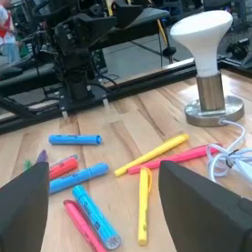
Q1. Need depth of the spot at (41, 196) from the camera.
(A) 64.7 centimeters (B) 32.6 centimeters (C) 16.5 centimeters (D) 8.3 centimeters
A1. D

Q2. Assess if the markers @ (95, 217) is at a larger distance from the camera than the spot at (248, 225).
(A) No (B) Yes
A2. B

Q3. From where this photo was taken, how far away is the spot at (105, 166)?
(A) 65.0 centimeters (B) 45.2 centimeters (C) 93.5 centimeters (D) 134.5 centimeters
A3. B

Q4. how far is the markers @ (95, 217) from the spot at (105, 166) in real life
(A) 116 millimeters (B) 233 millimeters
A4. A

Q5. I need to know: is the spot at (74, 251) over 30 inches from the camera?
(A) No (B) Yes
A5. A

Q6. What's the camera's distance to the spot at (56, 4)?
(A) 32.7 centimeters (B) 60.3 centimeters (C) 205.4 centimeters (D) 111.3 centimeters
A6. B

